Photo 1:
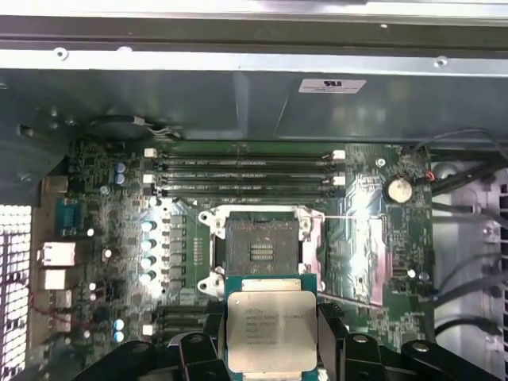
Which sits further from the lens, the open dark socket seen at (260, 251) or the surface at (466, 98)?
The open dark socket seen at (260, 251)
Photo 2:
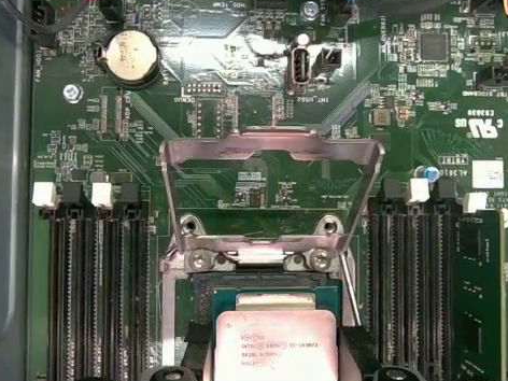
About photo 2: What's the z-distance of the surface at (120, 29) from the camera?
6.7 inches
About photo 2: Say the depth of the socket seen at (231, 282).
6.2 inches
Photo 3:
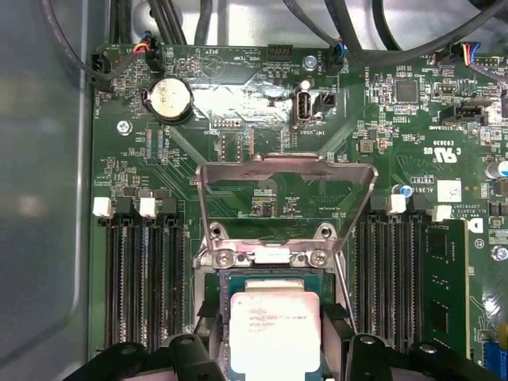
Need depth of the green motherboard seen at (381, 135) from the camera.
6.5 inches
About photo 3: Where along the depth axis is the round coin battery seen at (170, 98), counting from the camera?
6.1 inches
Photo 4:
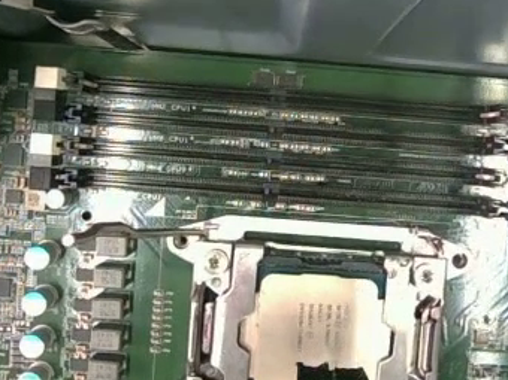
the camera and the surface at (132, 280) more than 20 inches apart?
No
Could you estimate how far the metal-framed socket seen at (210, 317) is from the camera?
7.9 inches
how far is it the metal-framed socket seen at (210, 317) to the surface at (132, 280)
1.2 inches
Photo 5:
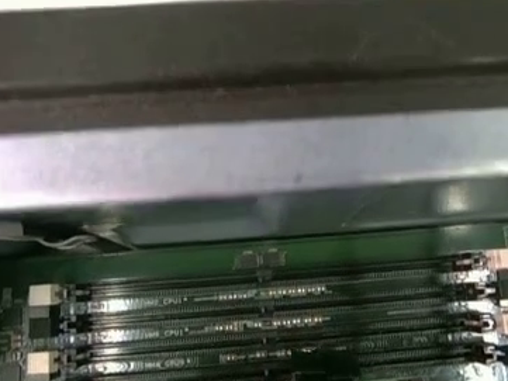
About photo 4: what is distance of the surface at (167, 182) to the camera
8.0 inches
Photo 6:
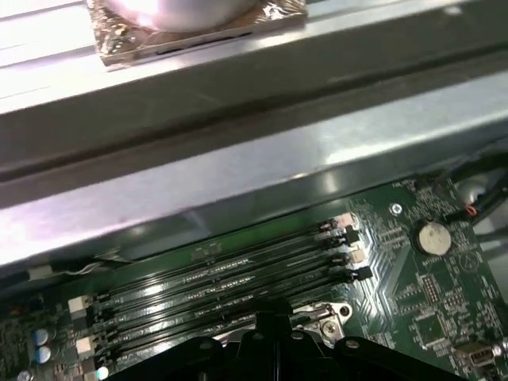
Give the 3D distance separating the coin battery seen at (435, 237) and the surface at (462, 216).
1.0 inches
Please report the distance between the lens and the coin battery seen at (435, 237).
7.5 inches
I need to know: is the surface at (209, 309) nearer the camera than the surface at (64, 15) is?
Yes
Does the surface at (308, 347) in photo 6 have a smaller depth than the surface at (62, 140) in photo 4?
Yes
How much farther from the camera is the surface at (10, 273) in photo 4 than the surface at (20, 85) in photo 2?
1.7 inches
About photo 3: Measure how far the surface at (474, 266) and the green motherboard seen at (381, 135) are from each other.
3.4 inches
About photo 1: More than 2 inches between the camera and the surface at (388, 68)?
Yes
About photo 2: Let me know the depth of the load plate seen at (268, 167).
6.8 inches
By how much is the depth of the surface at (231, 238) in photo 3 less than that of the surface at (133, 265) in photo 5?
1.6 inches
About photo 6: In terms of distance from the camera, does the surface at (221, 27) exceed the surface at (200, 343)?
Yes
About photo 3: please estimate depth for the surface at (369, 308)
6.3 inches
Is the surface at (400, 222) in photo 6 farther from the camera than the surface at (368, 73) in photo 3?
Yes
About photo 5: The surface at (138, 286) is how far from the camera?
7.8 inches
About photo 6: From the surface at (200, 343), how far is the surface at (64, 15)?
10.3 inches
